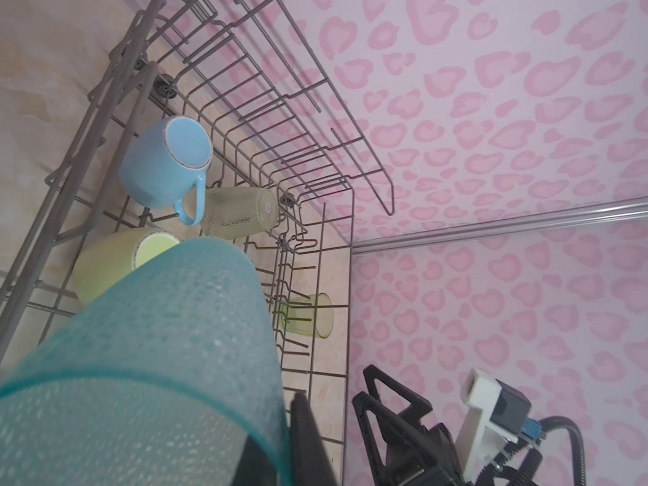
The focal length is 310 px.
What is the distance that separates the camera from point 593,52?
531 millimetres

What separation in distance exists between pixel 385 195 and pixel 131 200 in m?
0.63

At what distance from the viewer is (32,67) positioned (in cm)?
29.9

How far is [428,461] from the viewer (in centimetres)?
28.8

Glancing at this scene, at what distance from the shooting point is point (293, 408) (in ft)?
0.28

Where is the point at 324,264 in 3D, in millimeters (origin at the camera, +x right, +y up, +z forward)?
(-5, -53, 866)

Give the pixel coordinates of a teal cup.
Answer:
(155,364)

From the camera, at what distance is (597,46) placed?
524 millimetres

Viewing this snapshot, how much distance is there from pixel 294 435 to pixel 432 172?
76.4cm

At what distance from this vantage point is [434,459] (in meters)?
0.28

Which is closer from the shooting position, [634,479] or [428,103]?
[428,103]

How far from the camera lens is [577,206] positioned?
33.19 inches

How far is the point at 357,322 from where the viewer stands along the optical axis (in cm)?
101.1

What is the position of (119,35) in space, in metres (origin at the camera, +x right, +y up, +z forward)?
(-0.289, 0.275, 0.397)

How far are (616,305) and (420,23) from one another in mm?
704

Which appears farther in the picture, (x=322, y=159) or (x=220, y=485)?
(x=322, y=159)

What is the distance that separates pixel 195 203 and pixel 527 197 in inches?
31.10

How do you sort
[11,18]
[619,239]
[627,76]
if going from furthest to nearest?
[619,239], [627,76], [11,18]
